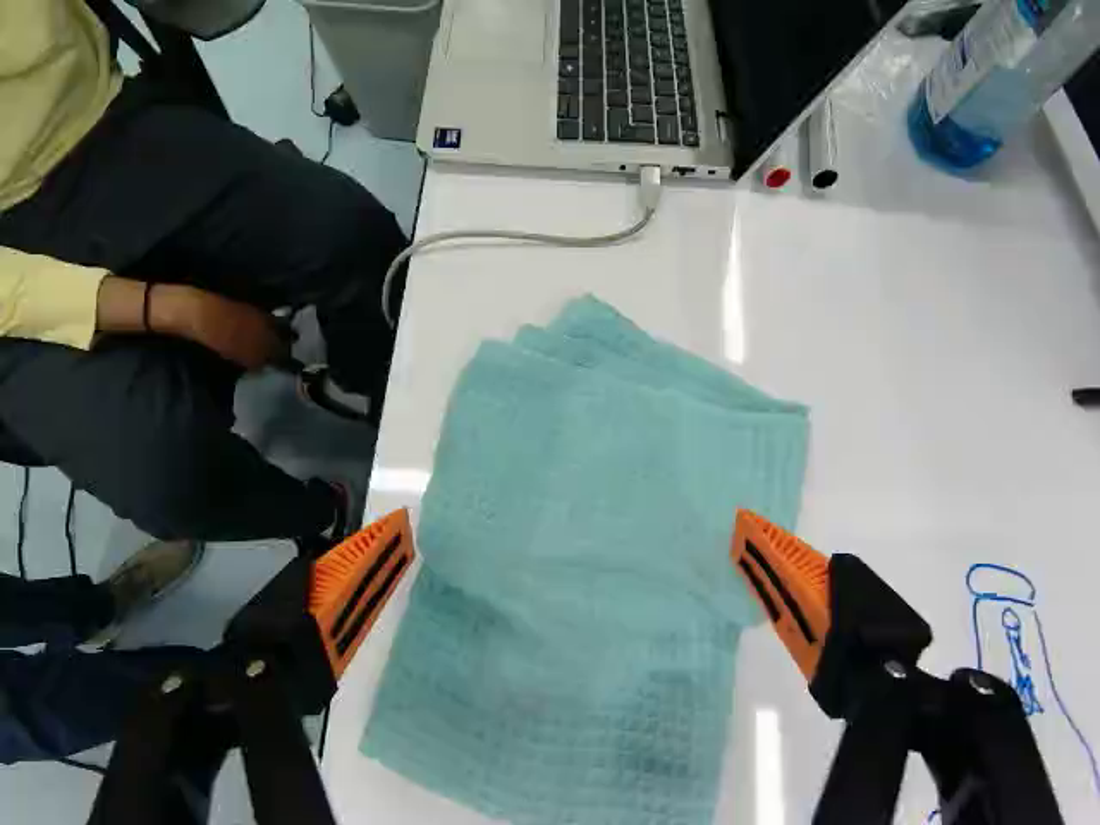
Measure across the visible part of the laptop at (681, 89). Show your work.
True span ~ 26.4 cm
Edge pixels: (425, 89), (825, 89)
Span in the image = 825 - 425 = 400 px
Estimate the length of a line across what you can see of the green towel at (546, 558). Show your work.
True span ~ 17.1 cm
Edge pixels: (419, 522), (758, 618)
Span in the image = sqrt((758 - 419)**2 + (618 - 522)**2) = 352 px
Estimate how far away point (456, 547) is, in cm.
19.2
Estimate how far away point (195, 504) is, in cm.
46.4
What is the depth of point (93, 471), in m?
0.41
